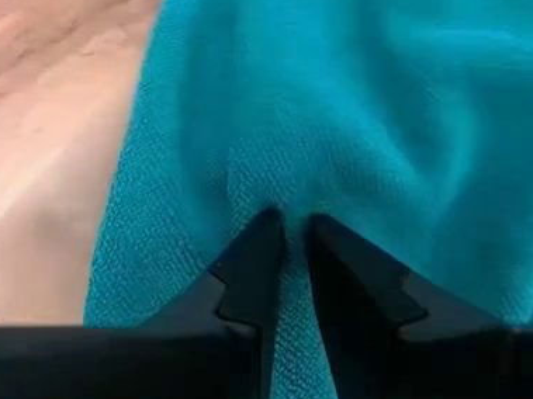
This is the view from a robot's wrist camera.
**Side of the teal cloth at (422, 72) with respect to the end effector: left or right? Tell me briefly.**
Going by the photo, right.

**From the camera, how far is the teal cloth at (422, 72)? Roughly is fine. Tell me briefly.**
5 inches.

